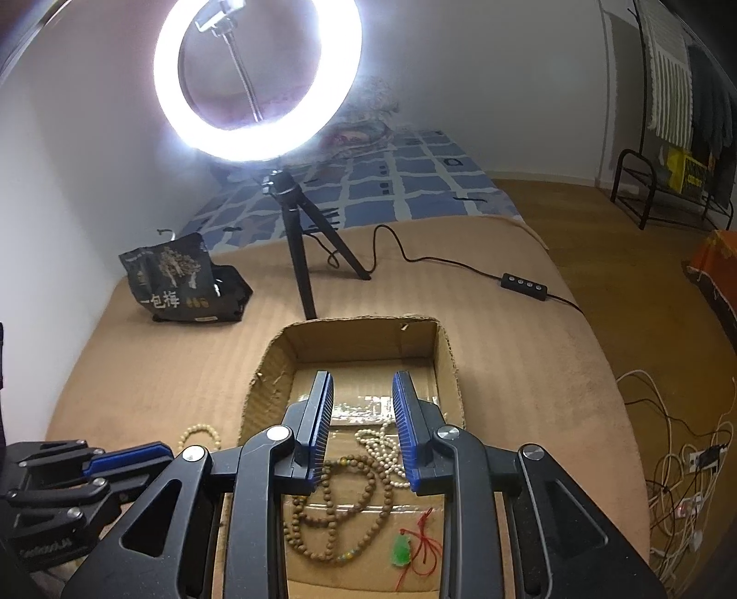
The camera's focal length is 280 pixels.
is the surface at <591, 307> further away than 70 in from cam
no
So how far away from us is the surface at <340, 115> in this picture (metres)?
0.842
